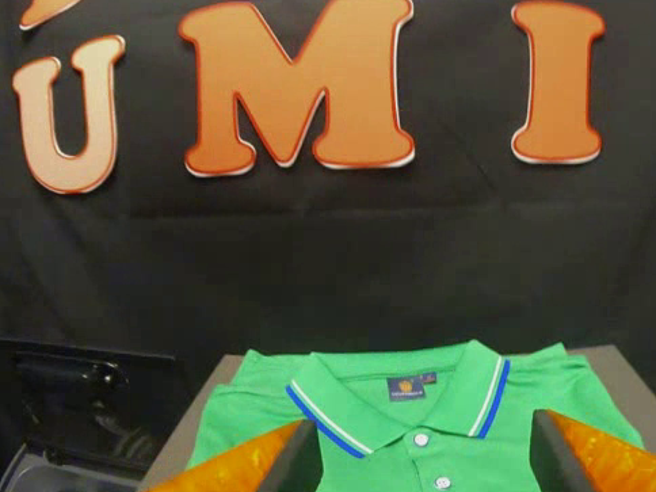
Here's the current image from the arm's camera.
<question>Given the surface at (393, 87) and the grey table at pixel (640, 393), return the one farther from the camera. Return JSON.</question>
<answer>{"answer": "surface at (393, 87)"}</answer>
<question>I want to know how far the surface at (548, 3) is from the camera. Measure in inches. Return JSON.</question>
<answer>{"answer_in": 22.2}</answer>
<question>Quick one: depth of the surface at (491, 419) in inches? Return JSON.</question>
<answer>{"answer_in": 10.7}</answer>
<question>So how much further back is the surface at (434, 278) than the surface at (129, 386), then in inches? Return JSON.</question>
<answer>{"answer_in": 10.5}</answer>
